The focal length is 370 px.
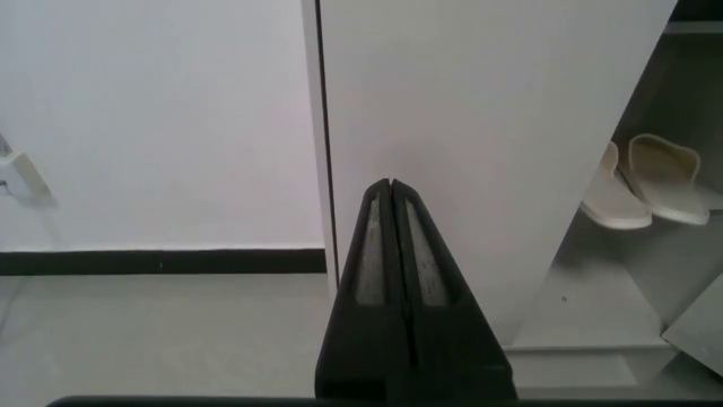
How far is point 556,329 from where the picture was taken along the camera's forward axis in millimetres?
618

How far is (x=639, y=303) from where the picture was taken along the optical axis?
2.123ft

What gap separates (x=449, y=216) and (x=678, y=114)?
47.6cm

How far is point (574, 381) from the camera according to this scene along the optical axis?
2.279 ft

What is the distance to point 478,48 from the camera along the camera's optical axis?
28.9cm

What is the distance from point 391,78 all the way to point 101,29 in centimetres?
52.1

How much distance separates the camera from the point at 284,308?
832 mm

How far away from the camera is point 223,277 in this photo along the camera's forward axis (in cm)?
89.7

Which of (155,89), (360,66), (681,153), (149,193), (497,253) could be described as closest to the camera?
(360,66)

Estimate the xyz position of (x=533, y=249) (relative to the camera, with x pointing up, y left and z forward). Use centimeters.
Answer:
(-4.9, -20.9, 44.1)

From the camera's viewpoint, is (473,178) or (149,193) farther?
(149,193)

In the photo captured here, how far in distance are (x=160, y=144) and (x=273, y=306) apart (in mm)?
413

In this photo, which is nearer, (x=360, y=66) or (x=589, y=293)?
(x=360, y=66)

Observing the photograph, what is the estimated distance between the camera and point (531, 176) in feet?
1.218

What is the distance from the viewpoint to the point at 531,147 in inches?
13.77

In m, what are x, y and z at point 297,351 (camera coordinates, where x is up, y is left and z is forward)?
(-0.294, 0.128, 0.760)

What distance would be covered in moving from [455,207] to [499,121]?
0.102m

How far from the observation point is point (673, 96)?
0.590 m

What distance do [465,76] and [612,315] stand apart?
1.851 feet

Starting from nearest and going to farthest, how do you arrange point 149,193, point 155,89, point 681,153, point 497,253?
point 497,253 → point 681,153 → point 155,89 → point 149,193

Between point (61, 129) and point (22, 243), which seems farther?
point (22, 243)

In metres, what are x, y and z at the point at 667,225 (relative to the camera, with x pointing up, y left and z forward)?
(-0.028, -0.505, 0.598)

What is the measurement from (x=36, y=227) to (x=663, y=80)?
1.274 meters
